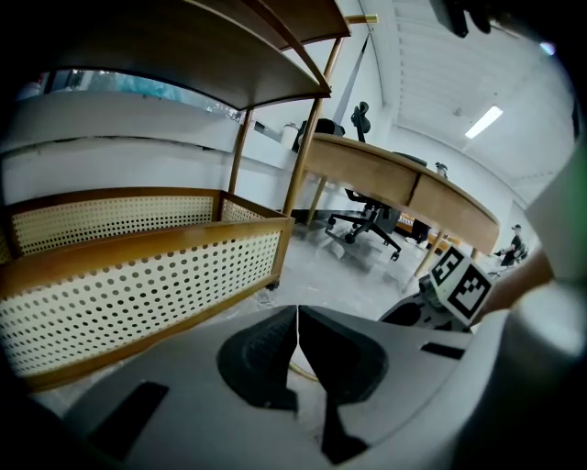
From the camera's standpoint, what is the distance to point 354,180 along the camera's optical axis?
43.0 cm

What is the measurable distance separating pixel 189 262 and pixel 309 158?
19.51 inches

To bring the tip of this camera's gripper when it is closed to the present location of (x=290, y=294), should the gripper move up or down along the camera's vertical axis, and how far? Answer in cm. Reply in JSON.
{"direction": "down", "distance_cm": 10.6}

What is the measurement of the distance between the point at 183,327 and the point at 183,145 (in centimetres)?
41.6

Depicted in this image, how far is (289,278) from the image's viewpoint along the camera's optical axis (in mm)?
409

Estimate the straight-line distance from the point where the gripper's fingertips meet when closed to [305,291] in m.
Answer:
0.291

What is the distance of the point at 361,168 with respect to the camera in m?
0.407

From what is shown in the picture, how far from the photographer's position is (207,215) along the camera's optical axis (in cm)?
40.3

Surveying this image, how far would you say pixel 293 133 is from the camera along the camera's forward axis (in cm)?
69.9

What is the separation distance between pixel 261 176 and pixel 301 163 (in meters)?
0.332

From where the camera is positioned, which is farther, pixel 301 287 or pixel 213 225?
pixel 301 287

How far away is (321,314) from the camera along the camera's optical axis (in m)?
0.086

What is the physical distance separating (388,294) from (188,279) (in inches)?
25.36

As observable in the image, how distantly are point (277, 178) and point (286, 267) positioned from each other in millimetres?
409

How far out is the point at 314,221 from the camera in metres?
1.158

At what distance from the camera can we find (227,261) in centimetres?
18.0

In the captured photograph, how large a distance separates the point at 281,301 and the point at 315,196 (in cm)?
74.6

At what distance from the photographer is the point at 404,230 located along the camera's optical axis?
2.740m

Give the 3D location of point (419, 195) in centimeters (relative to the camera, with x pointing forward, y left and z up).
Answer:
(33.7, -39.3, 12.2)

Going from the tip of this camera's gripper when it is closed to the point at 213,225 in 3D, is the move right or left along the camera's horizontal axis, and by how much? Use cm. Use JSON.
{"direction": "left", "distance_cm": 9.9}

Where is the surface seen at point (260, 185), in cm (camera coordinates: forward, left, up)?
(55.3, 14.4, 20.6)

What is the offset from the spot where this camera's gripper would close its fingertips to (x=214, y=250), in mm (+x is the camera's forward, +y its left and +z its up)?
(45, 106, 34)

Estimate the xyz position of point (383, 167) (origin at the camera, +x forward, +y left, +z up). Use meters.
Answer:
(0.374, -0.289, 0.218)

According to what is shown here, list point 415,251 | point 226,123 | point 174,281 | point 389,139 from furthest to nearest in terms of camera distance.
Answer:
point 389,139
point 415,251
point 226,123
point 174,281

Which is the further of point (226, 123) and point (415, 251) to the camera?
point (415, 251)

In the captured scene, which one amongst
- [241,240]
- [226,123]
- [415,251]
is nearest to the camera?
[241,240]

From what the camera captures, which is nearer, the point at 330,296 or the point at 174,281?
the point at 174,281
